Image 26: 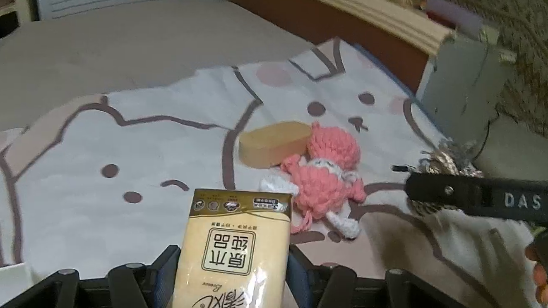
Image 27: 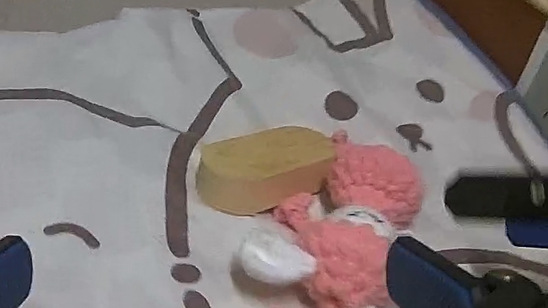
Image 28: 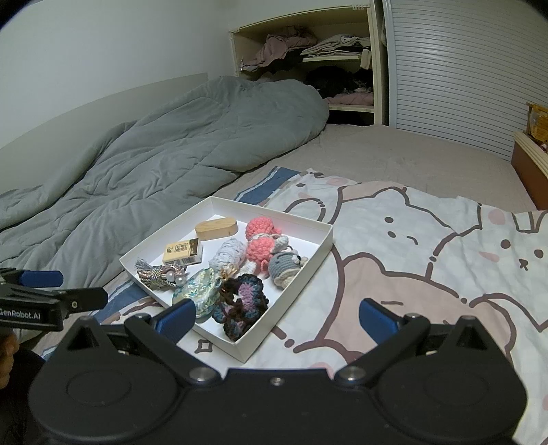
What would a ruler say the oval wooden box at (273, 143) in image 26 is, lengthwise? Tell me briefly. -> 8.3 centimetres, roughly.
